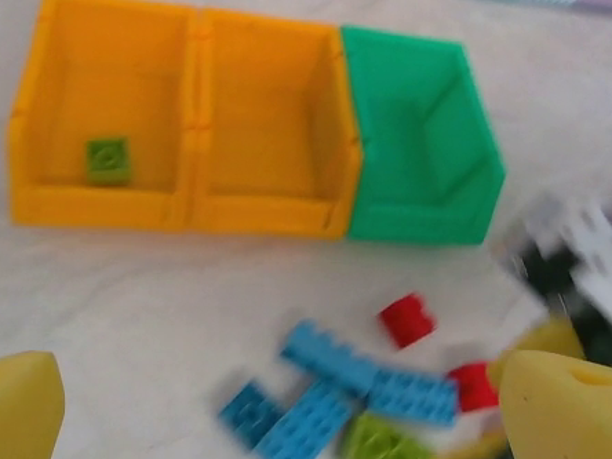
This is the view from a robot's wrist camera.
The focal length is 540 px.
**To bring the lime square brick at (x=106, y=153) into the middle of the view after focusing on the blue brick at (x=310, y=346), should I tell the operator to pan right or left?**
left

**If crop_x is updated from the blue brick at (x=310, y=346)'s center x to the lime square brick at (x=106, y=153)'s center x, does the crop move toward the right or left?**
left

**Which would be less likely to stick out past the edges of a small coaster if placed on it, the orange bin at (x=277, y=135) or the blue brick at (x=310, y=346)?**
the blue brick

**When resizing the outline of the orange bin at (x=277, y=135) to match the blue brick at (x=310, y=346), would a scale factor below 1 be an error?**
no

